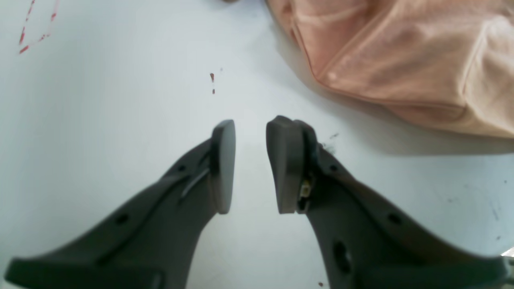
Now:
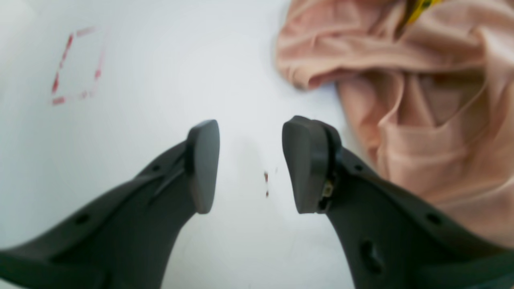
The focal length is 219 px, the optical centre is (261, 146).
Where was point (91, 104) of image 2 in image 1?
[52, 49]
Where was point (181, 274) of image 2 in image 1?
[140, 169]
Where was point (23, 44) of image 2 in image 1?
out of view
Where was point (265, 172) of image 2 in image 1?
[211, 73]
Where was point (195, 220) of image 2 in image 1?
[151, 124]
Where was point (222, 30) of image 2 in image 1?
out of view
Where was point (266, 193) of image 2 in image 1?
[213, 89]
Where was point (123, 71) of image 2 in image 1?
[80, 14]
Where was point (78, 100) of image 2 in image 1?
[40, 48]
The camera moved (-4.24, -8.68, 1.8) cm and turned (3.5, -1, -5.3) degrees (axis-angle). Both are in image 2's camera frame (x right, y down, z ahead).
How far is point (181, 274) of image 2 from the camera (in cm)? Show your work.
Match in image 1: (140, 169)
Lens distortion: small
Without the rotation = (140, 169) rotated by (-3.5, 1, 5.3) degrees = (142, 171)
Parallax in y = 171 − 274 = -103 px
Pixels from centre = 171 − 146 = 25 px
Depth = (focal length × move down − pixels from centre × move ahead) / parallax = (219 × (-8.68) − 25 × 1.8) / (-103) = (-1900.92 − 45) / (-103) = -1945.92 / (-103) = 18.9 cm
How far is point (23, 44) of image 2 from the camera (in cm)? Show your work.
Match in image 1: out of view, so can't triangulate
Estimated depth ≈ 40.3 cm
